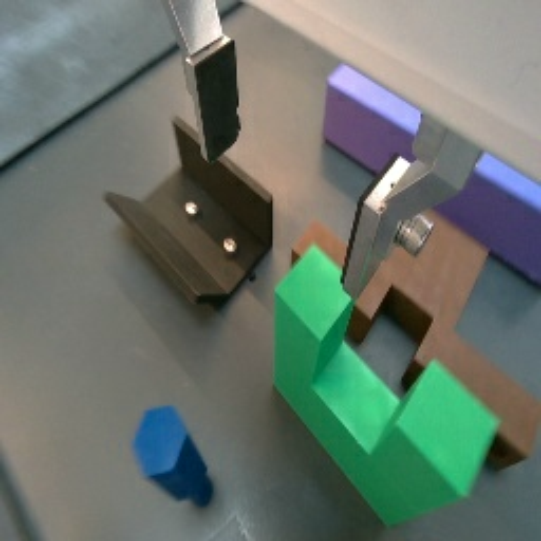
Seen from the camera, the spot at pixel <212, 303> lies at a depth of 25.8 centimeters.
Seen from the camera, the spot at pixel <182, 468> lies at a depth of 14.0 centimeters.
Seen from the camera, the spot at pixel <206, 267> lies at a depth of 28.4 centimeters.
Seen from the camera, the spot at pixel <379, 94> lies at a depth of 30.8 centimeters.
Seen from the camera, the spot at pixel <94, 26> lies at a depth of 39.4 centimeters.
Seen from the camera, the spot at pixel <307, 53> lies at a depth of 43.6 centimeters.
